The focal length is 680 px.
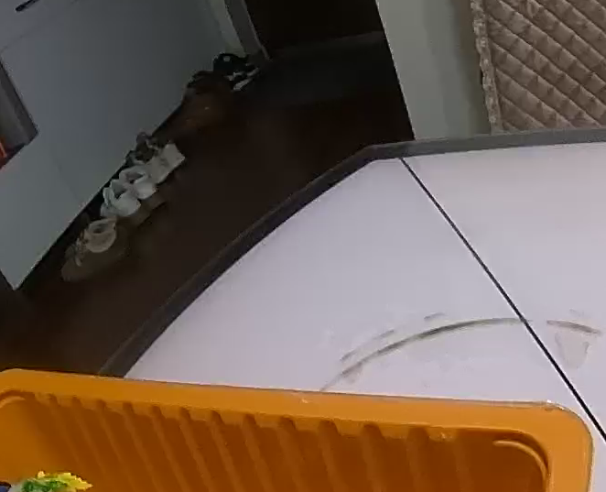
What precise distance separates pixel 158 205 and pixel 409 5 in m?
1.288

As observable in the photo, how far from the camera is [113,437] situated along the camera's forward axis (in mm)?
274

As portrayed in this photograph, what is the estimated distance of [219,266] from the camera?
44.5 cm

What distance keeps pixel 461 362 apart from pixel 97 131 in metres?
2.237

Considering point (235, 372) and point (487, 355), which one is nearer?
point (487, 355)

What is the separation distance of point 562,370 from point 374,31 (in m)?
2.793

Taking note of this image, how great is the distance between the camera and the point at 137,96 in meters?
2.544

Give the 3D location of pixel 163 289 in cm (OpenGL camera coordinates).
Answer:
(-38.8, -11.3, -187.3)

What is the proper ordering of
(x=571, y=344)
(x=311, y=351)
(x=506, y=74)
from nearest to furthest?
(x=571, y=344), (x=311, y=351), (x=506, y=74)

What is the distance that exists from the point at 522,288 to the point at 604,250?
51 mm

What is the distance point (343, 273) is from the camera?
0.392 metres

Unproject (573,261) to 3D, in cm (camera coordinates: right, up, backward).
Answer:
(13.9, -0.6, -33.5)

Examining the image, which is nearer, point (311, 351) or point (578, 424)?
point (578, 424)

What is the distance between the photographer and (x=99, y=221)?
219.7 cm

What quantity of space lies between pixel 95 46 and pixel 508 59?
176.8 cm

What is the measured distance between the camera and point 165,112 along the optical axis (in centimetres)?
267.8

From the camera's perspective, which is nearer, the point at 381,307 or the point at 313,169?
the point at 381,307

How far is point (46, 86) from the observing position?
2.128 m

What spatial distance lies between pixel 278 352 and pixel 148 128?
2364 mm

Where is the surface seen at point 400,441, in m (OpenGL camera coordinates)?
(0.030, -0.060, -0.205)

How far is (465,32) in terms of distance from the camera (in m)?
1.243

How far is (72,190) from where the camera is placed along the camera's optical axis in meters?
2.234

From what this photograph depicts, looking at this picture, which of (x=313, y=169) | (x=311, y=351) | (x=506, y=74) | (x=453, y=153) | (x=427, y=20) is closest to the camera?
(x=311, y=351)
